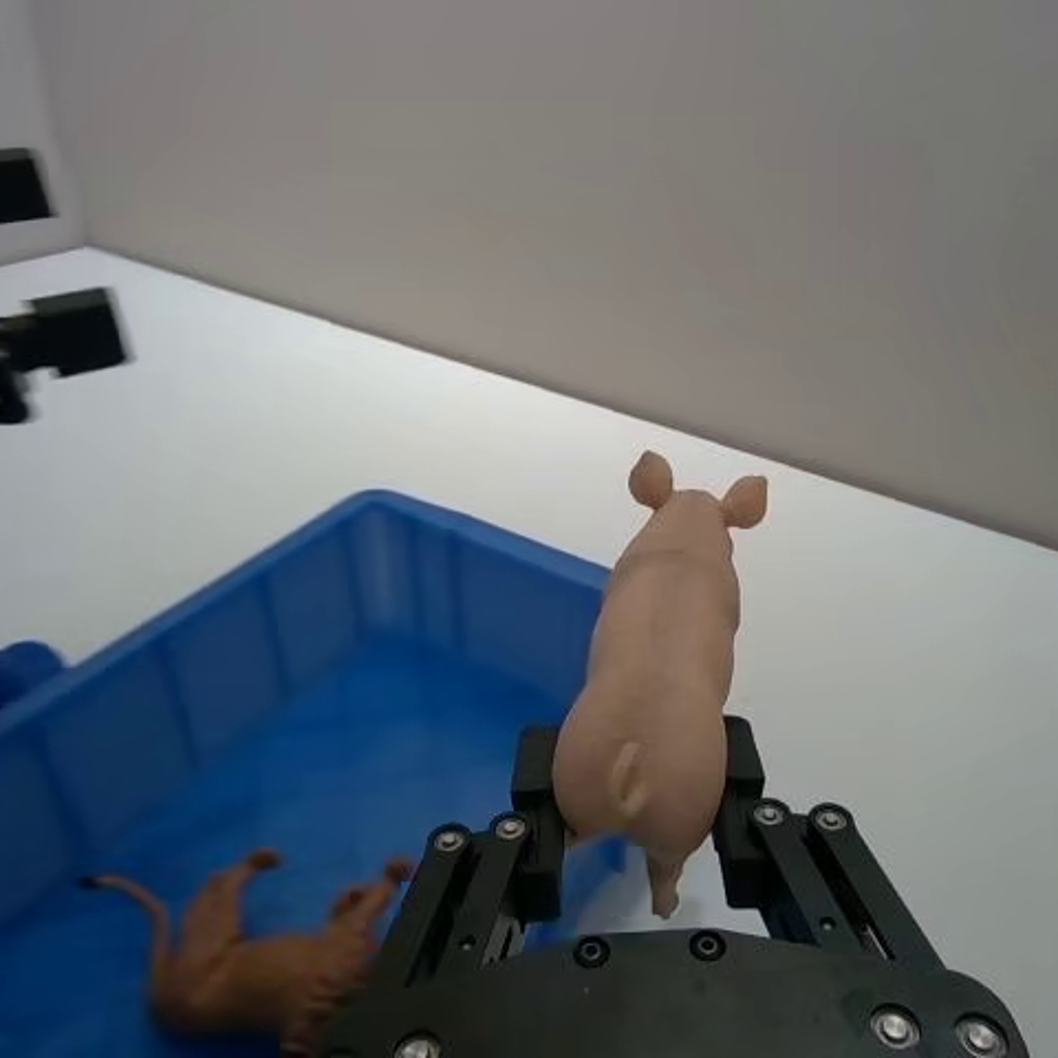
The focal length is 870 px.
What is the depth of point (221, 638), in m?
0.320
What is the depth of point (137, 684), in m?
0.293
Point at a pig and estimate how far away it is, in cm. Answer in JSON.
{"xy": [640, 754], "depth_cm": 14.5}
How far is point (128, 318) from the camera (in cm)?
69.3
